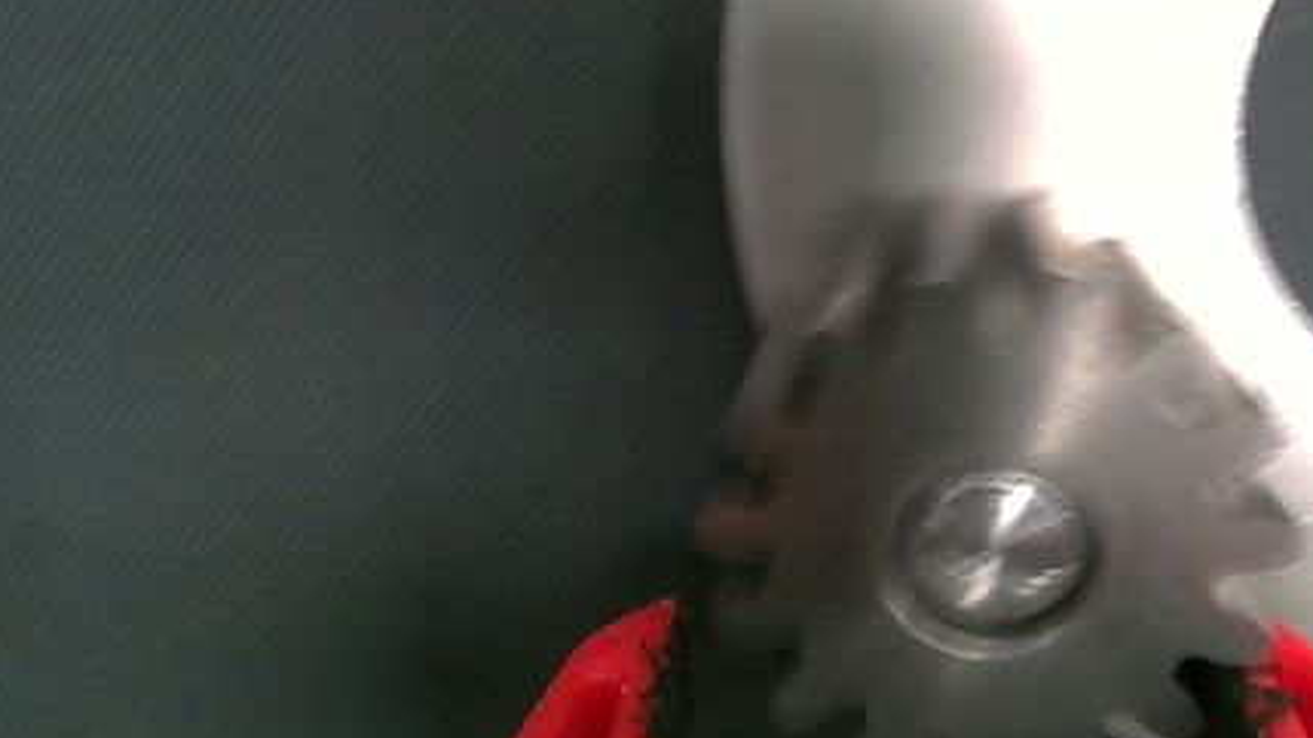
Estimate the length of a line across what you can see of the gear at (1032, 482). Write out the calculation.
Actual span ≈ 4.0 cm
Edge pixels: (789, 727), (1187, 328)
Span in the image = √((1187 - 789)² + (727 - 328)²) = 564 px
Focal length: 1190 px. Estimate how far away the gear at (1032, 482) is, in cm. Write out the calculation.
Distance from the camera = focal length × actual span / span in the image = 1190 × 4.0 / 564 = 8.4 cm
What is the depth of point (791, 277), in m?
0.11
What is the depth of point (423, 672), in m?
0.13
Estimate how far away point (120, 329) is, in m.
0.12
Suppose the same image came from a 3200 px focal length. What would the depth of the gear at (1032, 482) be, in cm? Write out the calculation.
Distance from the camera = focal length × actual span / span in the image = 3200 × 4.0 / 564 = 22.7 cm
